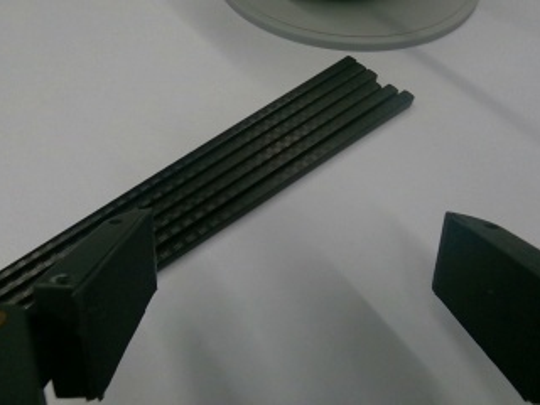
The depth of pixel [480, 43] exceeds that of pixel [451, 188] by two inches.
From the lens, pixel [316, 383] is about four inches away.
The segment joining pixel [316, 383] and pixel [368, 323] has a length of one inch.
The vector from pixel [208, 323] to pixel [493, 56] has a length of seven inches.
